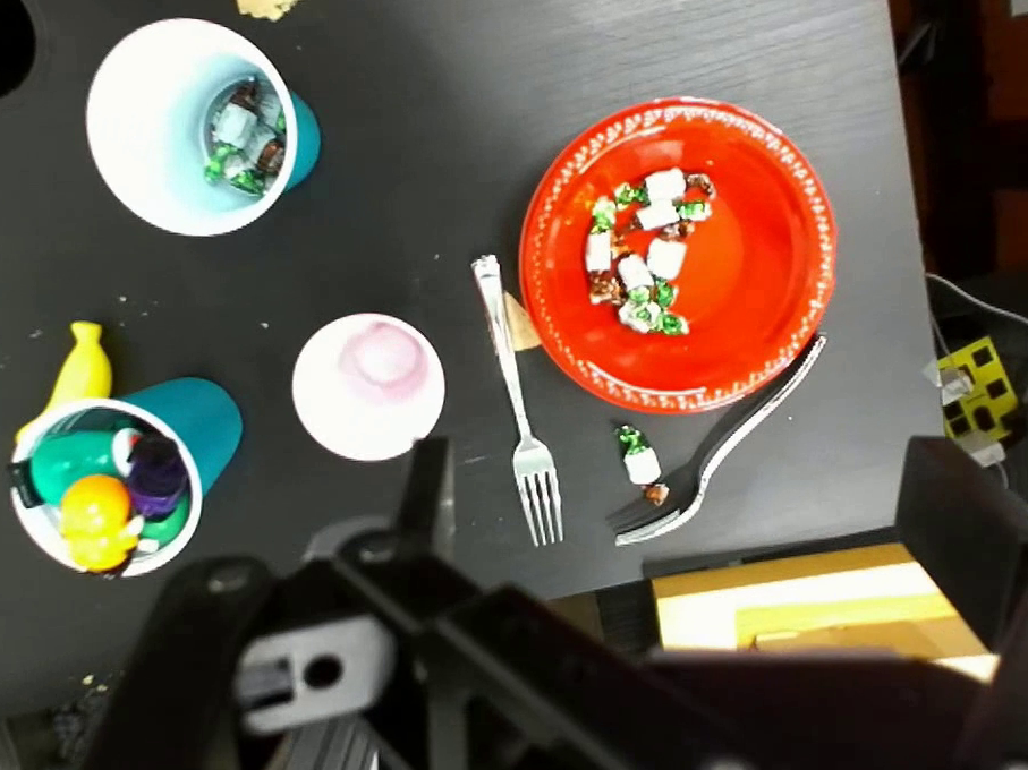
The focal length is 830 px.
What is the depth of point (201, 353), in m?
0.533
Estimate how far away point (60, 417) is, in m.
0.422
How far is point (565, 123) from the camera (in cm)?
49.9
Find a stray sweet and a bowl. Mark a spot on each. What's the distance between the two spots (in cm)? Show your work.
Stray sweet: at (642, 468), depth ≈ 54.6 cm
Bowl: at (763, 241), depth ≈ 49.7 cm
Offset across the image ≈ 15.5 cm
Depth offset = 54.6 - 49.7 = 4.9 cm
Distance = √(offset across the image² + depth offset²) = √(15.5² + 4.9²) = 16.3 cm
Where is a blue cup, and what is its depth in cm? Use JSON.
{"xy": [145, 128], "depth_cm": 42.2}
